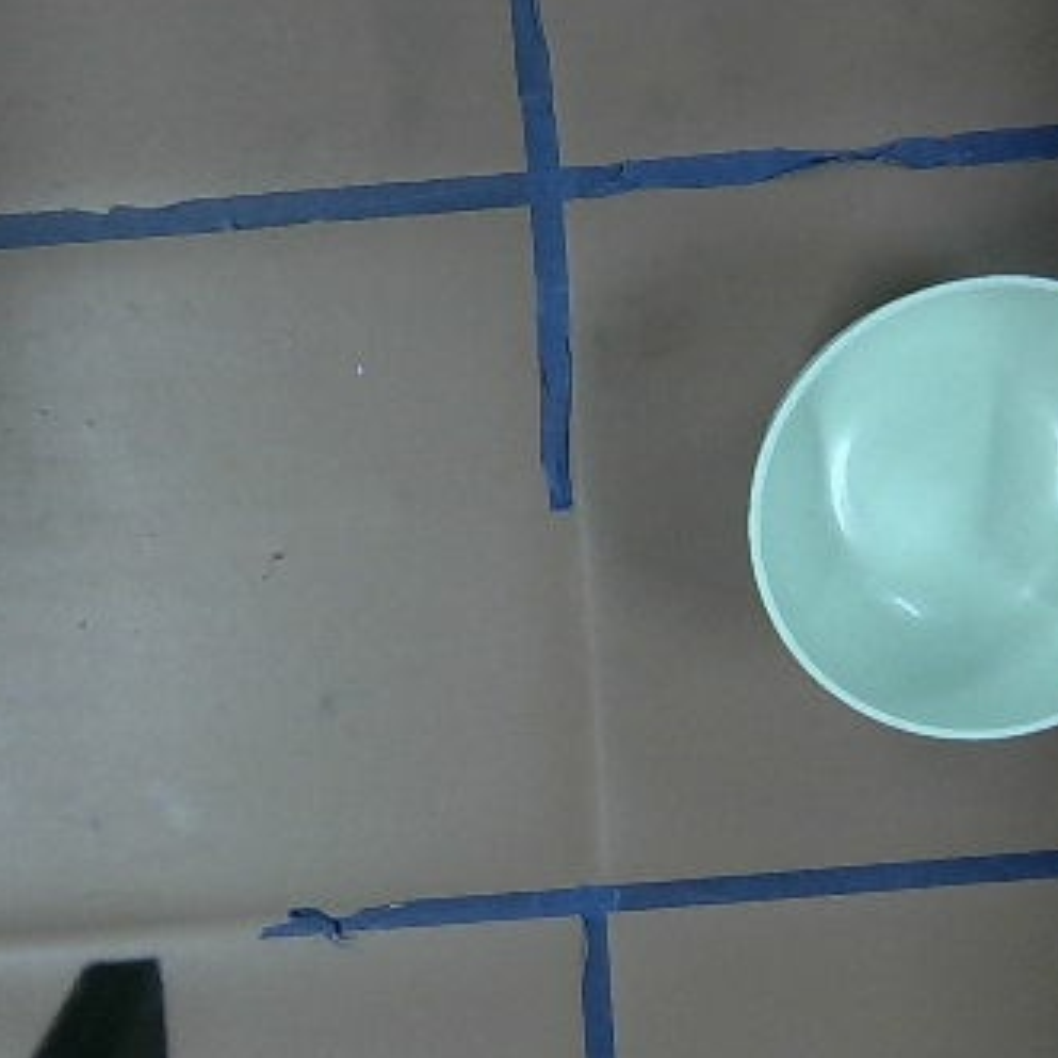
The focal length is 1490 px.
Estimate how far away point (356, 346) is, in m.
0.46
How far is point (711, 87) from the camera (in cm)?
44.0
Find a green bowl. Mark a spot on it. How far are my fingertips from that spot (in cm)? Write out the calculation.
Where the fingertips would meet: at (608, 989), depth: about 16.0 cm
Green bowl: at (992, 477), depth: about 46.0 cm
Ahead = object depth - fingertip depth = 46.0 - 16.0 = 30.0 cm
Right of the fingertips: about 14.1 cm
Down from the fingertips: about -5.0 cm
Total distance = sqrt(ahead^2 + right^2 + down^2) = sqrt(30.0^2 + 14.1^2 + (-5.0)^2) = 33.5 cm
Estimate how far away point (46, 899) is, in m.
0.50
